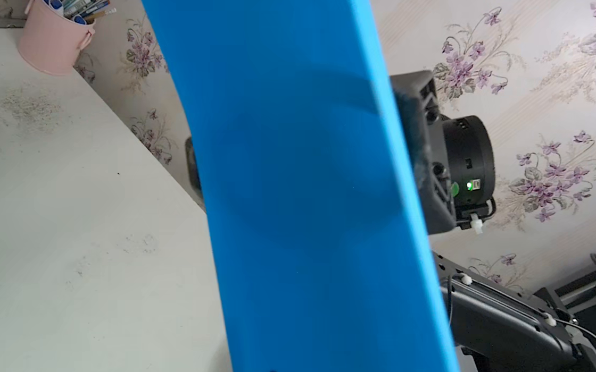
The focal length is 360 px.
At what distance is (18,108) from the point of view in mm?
548

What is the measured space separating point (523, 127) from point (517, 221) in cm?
15.1

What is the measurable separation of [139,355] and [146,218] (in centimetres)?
22.1

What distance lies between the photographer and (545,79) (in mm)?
564

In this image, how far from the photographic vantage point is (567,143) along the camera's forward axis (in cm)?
58.2

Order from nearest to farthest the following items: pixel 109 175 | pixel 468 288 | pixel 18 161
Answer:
pixel 468 288 < pixel 18 161 < pixel 109 175

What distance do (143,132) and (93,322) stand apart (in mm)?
433

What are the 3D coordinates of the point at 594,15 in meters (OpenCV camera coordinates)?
(0.403, -0.219, 0.526)

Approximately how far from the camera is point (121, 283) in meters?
0.510

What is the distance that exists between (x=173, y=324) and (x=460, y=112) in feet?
1.823

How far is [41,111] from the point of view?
576 millimetres

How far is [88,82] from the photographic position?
76.5cm

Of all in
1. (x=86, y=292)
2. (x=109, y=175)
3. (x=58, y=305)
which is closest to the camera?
(x=58, y=305)

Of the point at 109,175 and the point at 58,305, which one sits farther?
the point at 109,175

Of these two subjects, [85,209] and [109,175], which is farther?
[109,175]

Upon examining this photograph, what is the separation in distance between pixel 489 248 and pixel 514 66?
291mm

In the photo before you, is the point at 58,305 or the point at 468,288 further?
the point at 58,305

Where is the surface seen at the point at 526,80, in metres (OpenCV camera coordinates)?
(0.340, -0.149, 0.570)

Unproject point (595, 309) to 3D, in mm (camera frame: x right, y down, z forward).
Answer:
(482, 189, 622)

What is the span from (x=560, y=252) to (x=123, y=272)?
71.1cm

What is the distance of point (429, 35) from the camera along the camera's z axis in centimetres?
58.5

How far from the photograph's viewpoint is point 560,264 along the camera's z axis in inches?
25.24

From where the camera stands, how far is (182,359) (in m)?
0.513
